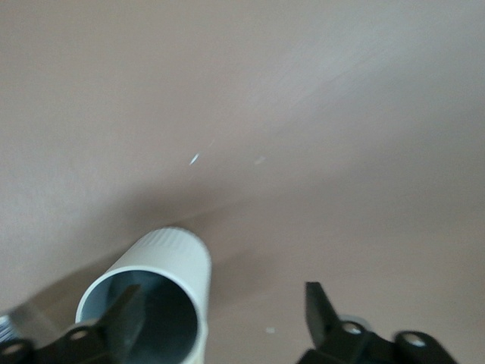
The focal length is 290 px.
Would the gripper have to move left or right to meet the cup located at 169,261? left
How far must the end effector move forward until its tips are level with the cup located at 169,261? ~3.6 centimetres
